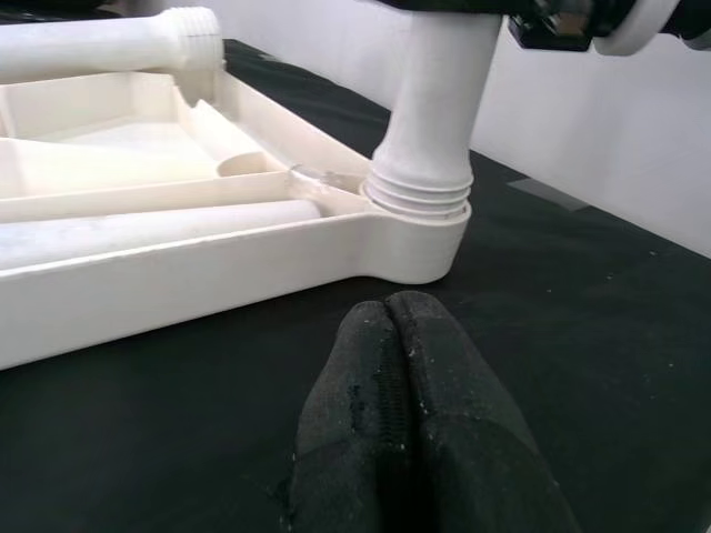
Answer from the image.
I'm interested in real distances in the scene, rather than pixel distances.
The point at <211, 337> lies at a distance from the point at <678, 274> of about 31.1 centimetres.
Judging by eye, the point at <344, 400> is 6.3 centimetres from the camera.
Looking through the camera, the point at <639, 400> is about 20.4 centimetres away.
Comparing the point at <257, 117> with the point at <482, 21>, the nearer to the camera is the point at <482, 21>.
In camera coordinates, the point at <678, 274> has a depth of 31.6 centimetres.
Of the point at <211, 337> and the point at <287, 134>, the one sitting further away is the point at <287, 134>.
